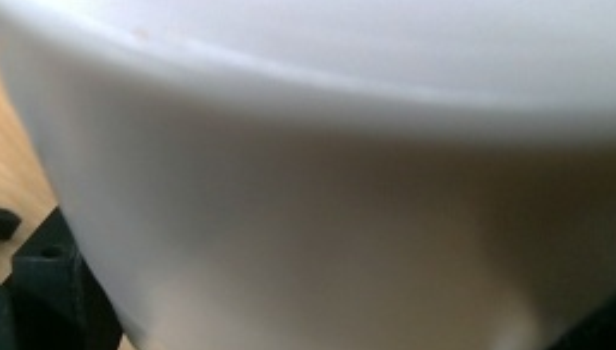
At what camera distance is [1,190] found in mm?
379

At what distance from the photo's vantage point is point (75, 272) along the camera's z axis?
0.070 m

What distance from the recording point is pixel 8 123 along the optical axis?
42.4 centimetres

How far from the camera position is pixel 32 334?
2.75 inches
